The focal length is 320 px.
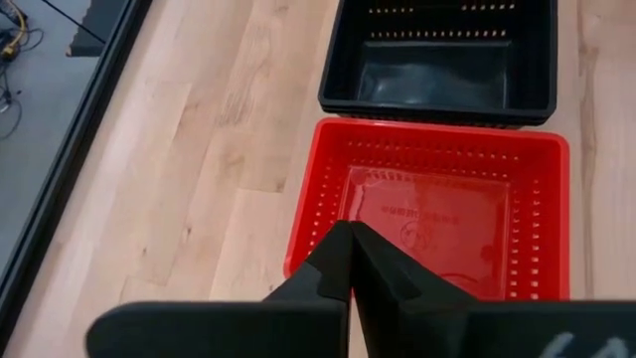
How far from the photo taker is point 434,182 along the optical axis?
0.251 metres

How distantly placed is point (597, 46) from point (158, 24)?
473 millimetres

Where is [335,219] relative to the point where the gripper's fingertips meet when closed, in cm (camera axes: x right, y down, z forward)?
(0.1, 1.0, 14.4)

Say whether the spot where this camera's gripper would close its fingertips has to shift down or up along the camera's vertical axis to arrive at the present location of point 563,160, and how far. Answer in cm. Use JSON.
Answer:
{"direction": "up", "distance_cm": 3.1}

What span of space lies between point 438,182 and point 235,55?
0.861 feet

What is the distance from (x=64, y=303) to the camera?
31.3cm

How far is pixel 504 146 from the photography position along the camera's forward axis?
0.199 m

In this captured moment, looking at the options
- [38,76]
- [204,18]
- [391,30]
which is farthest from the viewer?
[38,76]

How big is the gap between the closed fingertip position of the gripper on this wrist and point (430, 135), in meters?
0.124

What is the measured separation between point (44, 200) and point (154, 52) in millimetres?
210

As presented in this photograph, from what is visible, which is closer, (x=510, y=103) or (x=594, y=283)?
(x=594, y=283)

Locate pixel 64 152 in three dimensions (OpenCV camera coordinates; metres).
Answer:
(-0.288, -0.033, 0.357)

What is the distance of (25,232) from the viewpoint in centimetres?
33.0

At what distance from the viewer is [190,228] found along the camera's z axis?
30.6 centimetres

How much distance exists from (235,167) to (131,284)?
0.481 ft

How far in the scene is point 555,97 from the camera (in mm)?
197

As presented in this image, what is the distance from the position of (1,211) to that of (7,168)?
241mm

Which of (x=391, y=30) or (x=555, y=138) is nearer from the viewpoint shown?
(x=555, y=138)

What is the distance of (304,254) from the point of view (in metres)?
0.213

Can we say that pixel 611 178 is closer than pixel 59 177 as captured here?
Yes

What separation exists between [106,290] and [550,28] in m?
0.424

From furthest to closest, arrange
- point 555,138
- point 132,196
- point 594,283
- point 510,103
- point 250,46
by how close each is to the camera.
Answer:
point 250,46, point 132,196, point 510,103, point 594,283, point 555,138

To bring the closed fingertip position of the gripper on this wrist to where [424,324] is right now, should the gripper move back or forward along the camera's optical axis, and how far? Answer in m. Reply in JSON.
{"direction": "back", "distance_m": 0.062}

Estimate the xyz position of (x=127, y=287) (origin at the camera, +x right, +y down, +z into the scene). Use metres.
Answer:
(-0.182, 0.100, 0.301)

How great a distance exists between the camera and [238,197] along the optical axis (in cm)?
30.3

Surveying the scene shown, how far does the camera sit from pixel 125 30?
0.403 m

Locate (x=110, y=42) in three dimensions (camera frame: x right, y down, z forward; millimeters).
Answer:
(-262, -174, 397)
